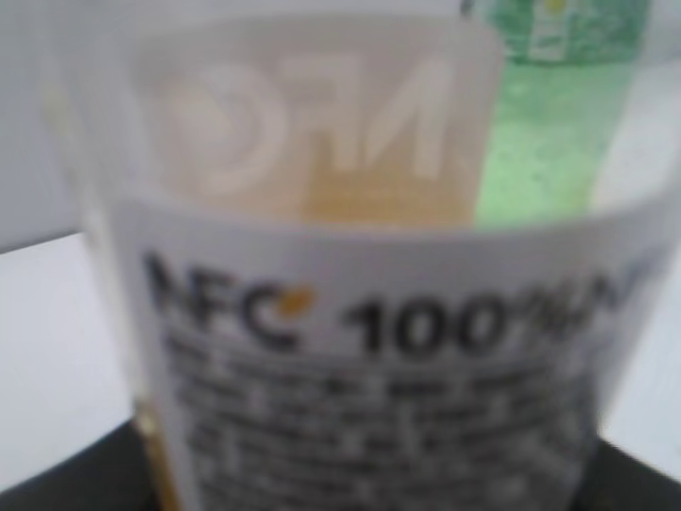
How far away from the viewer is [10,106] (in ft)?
0.76

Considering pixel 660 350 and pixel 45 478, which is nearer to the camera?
pixel 45 478

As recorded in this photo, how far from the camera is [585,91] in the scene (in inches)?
6.25

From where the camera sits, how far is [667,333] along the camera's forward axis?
0.20 m

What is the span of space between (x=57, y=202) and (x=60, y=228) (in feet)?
0.05

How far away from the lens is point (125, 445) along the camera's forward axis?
7.8 centimetres

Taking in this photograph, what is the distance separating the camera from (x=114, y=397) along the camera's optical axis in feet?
0.56

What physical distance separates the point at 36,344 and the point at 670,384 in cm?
22.2

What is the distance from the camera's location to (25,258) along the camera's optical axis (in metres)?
0.25

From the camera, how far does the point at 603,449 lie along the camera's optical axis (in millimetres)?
77

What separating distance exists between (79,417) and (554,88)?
6.96 inches

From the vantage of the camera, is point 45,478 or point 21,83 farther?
point 21,83

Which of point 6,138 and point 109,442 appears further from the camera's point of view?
point 6,138

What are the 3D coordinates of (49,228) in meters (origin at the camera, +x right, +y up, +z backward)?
(-0.145, 0.005, -0.263)

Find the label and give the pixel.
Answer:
(372,384)

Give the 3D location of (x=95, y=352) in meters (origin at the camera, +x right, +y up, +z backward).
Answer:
(-0.088, -0.041, -0.190)

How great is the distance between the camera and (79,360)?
18.7cm

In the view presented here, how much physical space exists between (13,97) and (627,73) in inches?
9.42
